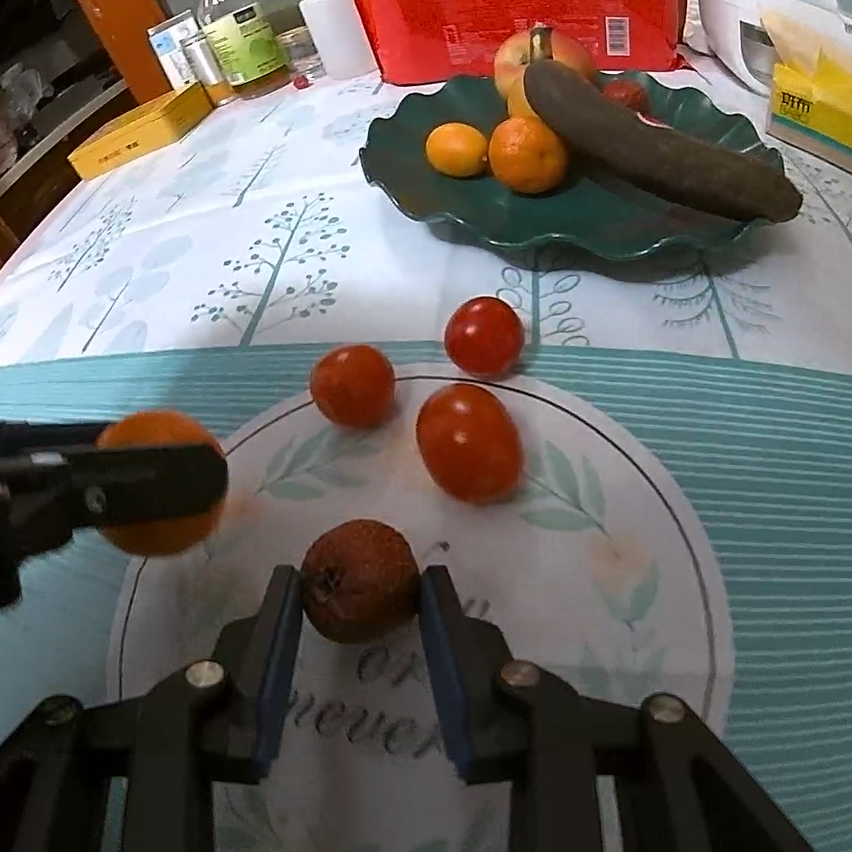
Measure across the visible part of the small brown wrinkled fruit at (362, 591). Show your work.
Real size ≈ 3.0 cm
Edge pixels: (334, 527), (382, 636)
Apparent size = √((382 − 334)² + (636 − 527)²) = 119 px
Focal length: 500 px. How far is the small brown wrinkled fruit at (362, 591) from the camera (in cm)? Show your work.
Depth = focal length × real size / apparent size = 500 × 3.0 / 119 = 12.6 cm
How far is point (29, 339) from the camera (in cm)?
31.3
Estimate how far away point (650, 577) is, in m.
0.121
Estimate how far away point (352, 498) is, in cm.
16.4
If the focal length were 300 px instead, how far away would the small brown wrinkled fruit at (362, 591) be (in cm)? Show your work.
Depth = focal length × real size / apparent size = 300 × 3.0 / 119 = 7.6 cm
